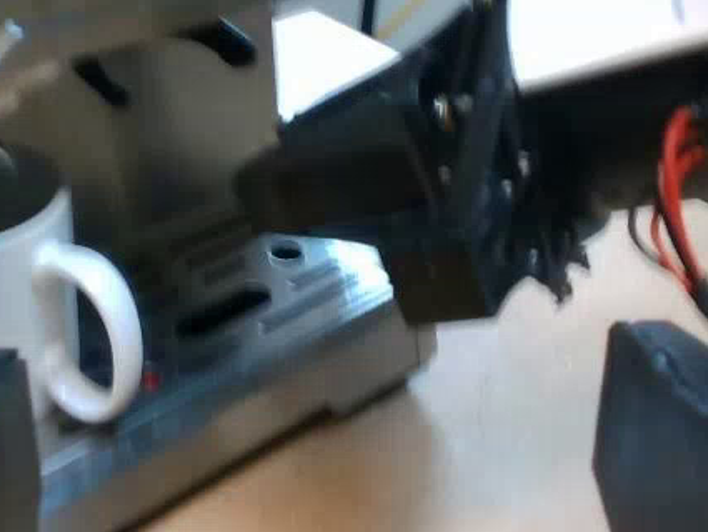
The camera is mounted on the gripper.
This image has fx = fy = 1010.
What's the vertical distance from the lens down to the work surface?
37.7 cm.
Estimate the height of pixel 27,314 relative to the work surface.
11.4 cm.
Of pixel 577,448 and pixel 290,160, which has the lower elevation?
Pixel 577,448.
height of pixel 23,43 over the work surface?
23.9 cm.
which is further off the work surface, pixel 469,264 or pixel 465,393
Pixel 469,264.
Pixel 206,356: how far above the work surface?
5.7 cm.
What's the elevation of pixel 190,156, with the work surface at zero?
9.8 cm.
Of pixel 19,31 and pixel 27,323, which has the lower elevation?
Pixel 27,323.
